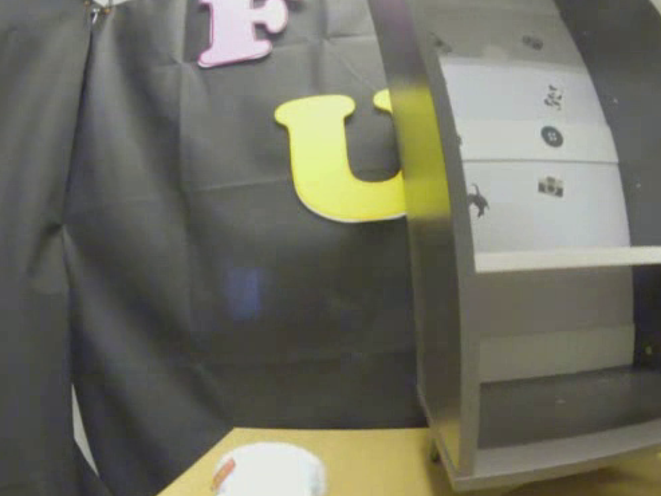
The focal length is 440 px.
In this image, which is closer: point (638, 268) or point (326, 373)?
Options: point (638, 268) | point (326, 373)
point (638, 268)
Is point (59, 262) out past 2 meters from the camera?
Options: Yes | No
No
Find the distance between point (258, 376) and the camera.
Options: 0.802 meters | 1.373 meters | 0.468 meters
0.802 meters
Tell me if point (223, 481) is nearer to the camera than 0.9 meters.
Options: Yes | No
Yes
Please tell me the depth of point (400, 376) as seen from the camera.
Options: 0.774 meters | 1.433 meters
0.774 meters
